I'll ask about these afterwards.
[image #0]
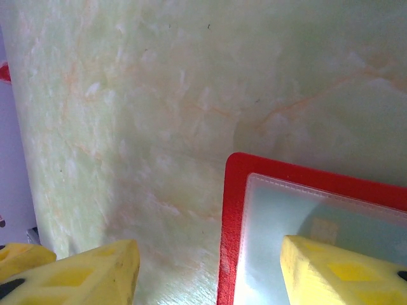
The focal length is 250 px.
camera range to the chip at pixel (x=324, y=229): 8.7 centimetres
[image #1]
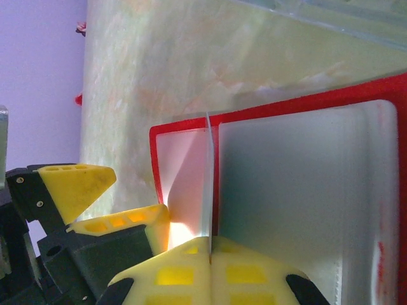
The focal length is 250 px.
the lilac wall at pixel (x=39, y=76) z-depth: 56.7 centimetres
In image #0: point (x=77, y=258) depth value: 7.5 centimetres
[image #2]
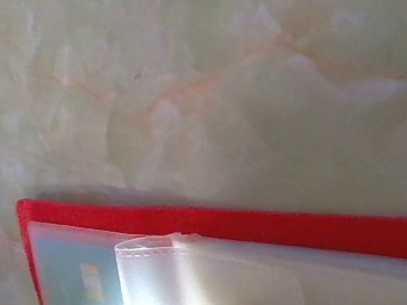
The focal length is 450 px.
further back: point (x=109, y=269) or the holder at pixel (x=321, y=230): point (x=109, y=269)
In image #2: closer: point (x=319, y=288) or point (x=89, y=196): point (x=319, y=288)
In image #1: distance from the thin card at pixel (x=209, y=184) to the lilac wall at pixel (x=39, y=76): 61.1 centimetres
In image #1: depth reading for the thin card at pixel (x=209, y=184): 13.5 centimetres
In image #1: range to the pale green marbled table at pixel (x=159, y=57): 20.3 centimetres
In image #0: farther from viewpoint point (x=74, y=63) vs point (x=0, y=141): point (x=0, y=141)
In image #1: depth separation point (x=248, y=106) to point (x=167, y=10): 7.6 centimetres
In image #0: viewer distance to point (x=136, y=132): 17.2 centimetres
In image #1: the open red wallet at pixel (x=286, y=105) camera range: 9.7 centimetres
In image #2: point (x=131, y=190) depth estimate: 11.9 centimetres
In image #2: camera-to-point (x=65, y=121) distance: 13.2 centimetres
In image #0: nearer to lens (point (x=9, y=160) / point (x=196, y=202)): point (x=196, y=202)
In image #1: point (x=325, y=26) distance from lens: 8.5 centimetres
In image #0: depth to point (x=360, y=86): 7.9 centimetres
